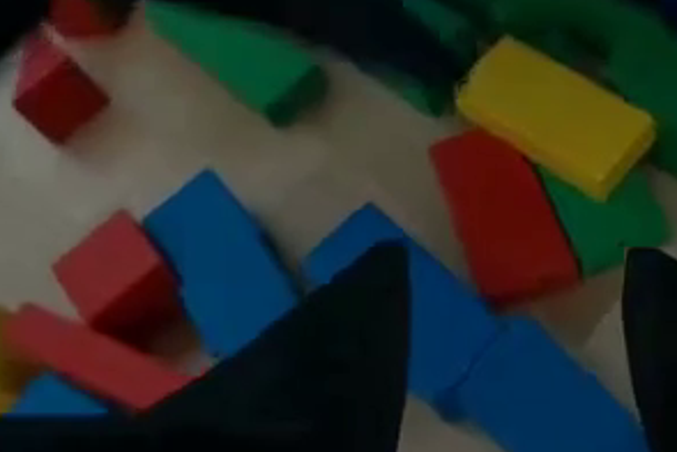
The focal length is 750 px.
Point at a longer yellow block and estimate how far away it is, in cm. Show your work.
Pixel: (586, 134)
Edge pixels: (475, 65), (631, 162)
Apparent size = √((631 − 475)² + (162 − 65)²) = 184 px
Actual size ≈ 6.3 cm
Depth = focal length × actual size ÷ apparent size = 750 × 6.3 ÷ 184 = 25.7 cm
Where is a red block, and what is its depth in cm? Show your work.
Pixel: (519, 252)
Edge pixels: (457, 230), (546, 197)
Apparent size = √((546 − 457)² + (230 − 197)²) = 95 px
Actual size ≈ 3.0 cm
Depth = focal length × actual size ÷ apparent size = 750 × 3.0 ÷ 95 = 23.7 cm
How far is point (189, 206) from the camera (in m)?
0.257
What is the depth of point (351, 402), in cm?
7.1
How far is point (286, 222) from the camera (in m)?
0.273
